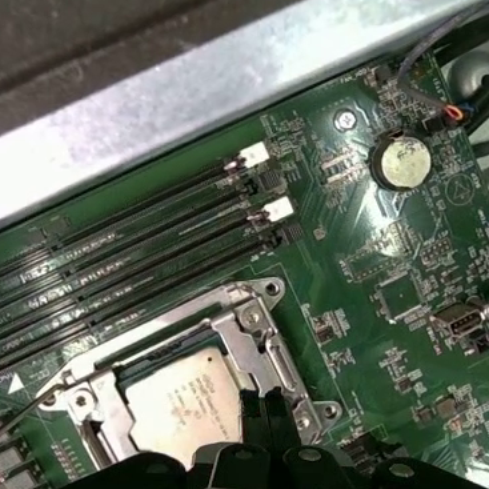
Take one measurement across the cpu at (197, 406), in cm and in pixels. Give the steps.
Physical size ≈ 4.4 cm
Edges: (134, 438), (237, 386)
Size in pixels = √((237 − 134)² + (438 − 386)²) = 115 px
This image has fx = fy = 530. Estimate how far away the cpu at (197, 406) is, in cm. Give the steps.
Depth = focal length × physical size ÷ size in pixels = 530 × 4.4 ÷ 115 = 20.3 cm
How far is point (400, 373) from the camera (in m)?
0.218
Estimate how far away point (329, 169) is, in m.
0.207
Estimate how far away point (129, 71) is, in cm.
4.8
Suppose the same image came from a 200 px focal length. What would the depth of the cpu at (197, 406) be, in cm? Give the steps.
Depth = focal length × physical size ÷ size in pixels = 200 × 4.4 ÷ 115 = 7.7 cm
